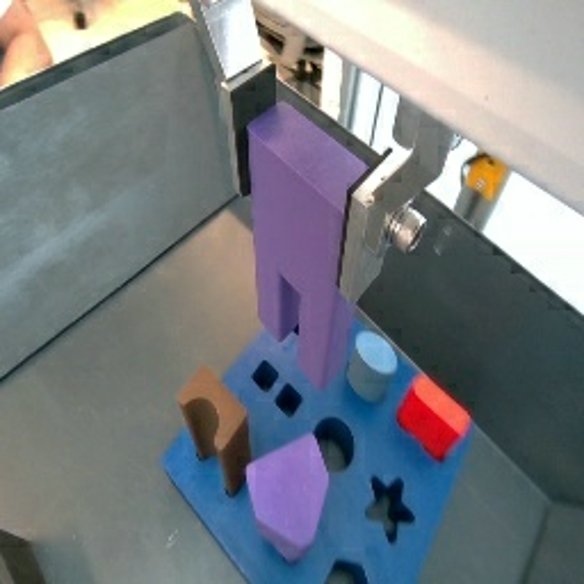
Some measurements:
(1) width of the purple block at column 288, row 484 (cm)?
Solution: 4.9 centimeters
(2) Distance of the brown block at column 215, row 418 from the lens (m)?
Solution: 0.283 meters
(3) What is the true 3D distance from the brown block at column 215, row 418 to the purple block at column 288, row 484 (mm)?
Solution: 76 millimeters
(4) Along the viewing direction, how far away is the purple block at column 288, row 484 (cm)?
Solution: 23.9 centimeters
